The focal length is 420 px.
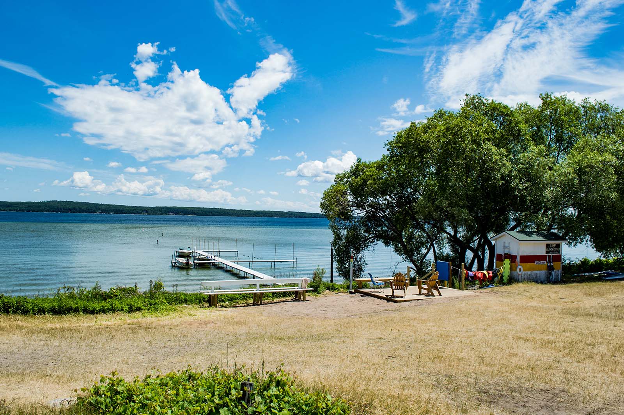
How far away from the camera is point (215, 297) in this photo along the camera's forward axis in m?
17.6

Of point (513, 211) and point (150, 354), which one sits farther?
point (513, 211)

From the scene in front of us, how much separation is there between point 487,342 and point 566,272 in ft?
60.7

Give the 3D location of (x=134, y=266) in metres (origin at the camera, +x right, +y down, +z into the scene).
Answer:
(-17.60, 5.83, 41.47)

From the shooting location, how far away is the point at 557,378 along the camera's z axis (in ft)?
25.5

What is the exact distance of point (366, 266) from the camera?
144ft

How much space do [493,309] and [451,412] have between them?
32.0 feet

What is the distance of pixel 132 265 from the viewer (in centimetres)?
4216

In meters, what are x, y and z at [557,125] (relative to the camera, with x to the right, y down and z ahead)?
(16.04, -5.37, 27.34)

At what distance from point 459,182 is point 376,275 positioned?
15603 millimetres

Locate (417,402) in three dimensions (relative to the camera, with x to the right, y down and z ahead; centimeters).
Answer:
(167, 309, 661)

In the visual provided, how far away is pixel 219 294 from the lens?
59.6ft

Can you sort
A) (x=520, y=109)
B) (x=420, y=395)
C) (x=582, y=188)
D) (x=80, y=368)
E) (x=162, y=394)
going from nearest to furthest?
(x=162, y=394)
(x=420, y=395)
(x=80, y=368)
(x=582, y=188)
(x=520, y=109)

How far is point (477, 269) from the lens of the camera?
96.7 feet

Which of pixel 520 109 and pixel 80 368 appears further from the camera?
pixel 520 109

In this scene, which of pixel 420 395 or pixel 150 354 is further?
pixel 150 354

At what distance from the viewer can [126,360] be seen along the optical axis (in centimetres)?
915

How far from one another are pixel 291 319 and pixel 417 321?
13.9ft

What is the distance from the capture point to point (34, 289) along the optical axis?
2644 cm

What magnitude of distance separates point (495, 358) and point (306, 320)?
6.70 meters

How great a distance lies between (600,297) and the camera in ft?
55.8

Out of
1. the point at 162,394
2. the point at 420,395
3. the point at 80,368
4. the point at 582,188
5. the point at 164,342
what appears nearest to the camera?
the point at 162,394

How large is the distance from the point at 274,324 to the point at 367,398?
736 cm
